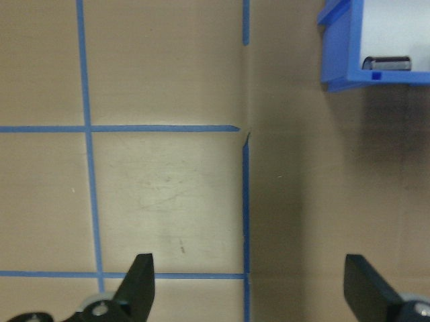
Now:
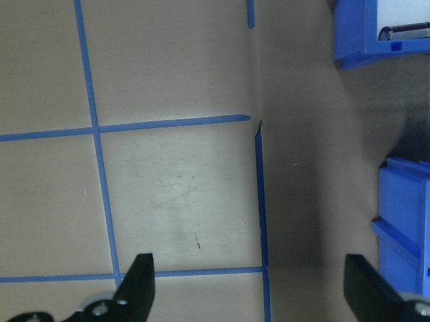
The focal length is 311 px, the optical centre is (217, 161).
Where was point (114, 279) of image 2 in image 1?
[96, 278]
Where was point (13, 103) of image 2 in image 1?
[8, 97]
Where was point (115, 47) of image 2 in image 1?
[115, 52]
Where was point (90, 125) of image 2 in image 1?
[82, 124]
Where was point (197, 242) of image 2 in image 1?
[181, 246]
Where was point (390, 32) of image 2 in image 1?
[373, 62]
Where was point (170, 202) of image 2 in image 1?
[157, 205]
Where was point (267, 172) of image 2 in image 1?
[252, 182]
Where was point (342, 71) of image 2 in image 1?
[327, 93]
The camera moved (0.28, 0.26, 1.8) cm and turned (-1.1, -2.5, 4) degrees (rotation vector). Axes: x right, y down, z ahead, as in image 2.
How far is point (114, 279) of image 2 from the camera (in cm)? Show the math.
Match in image 1: (96, 278)
Lens distortion: small
Without the rotation = (96, 278) rotated by (1.1, 2.5, -4) degrees = (120, 277)
Shift in x = 120 - 114 = 6 px, too small to triangulate
Depth by eye ~ 50.8 cm
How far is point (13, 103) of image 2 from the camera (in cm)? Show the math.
Match in image 1: (8, 97)
Lens distortion: small
Without the rotation = (8, 97) rotated by (1.1, 2.5, -4) degrees = (22, 107)
Shift in x = 22 - 13 = 9 px, too small to triangulate
Depth by eye ~ 47.0 cm
